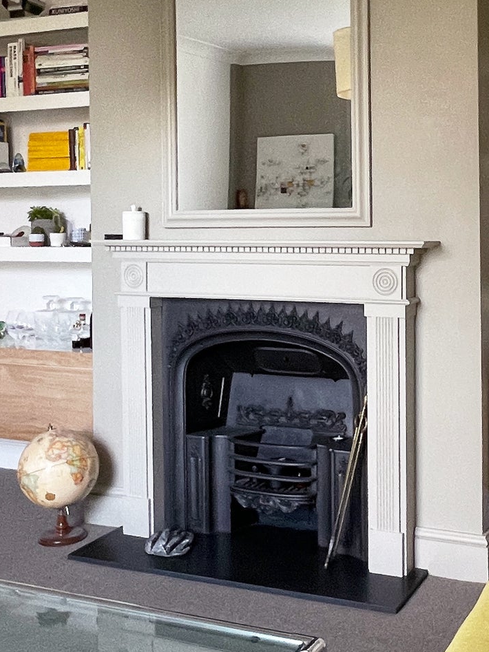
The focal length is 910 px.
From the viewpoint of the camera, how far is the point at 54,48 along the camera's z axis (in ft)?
13.6

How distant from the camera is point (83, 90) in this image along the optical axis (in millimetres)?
4115

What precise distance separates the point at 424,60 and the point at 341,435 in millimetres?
1414

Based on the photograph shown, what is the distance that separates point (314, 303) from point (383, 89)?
82 cm

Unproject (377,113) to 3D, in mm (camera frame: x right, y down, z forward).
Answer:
(472, -758, 3181)

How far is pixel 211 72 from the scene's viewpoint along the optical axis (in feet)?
11.3

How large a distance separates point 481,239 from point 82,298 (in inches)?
84.1

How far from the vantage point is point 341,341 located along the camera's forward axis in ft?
10.9

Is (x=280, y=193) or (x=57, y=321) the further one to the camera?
(x=57, y=321)

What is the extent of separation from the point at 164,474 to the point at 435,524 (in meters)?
1.11

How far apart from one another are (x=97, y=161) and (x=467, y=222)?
159 centimetres

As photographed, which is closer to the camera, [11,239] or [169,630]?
[169,630]

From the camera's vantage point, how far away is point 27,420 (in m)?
4.22

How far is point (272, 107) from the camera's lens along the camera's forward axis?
3348 millimetres

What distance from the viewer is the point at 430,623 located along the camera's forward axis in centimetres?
286

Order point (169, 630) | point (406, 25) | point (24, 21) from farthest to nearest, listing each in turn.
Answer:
point (24, 21) → point (406, 25) → point (169, 630)

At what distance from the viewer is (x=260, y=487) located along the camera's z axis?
11.8ft

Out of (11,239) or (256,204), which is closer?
(256,204)

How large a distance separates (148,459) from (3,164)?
1.75 metres

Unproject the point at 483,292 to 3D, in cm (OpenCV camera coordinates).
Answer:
(82, -12, 309)

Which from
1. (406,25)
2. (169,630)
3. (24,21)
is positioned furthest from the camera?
(24,21)

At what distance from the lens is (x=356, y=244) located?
3.14 m

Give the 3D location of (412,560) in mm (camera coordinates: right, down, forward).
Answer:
(593, 819, 3238)
